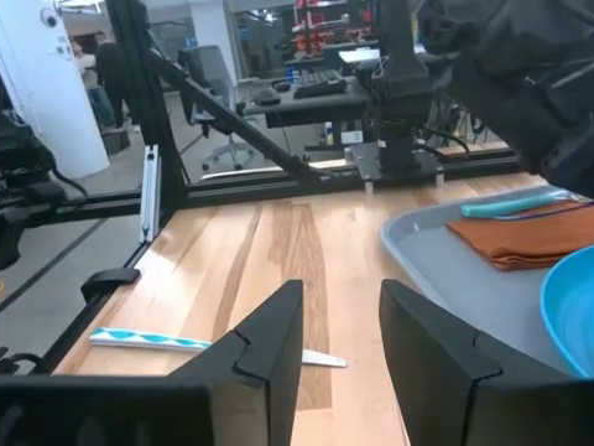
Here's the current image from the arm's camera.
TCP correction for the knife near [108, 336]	183mm left, 160mm down
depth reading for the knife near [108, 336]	355mm
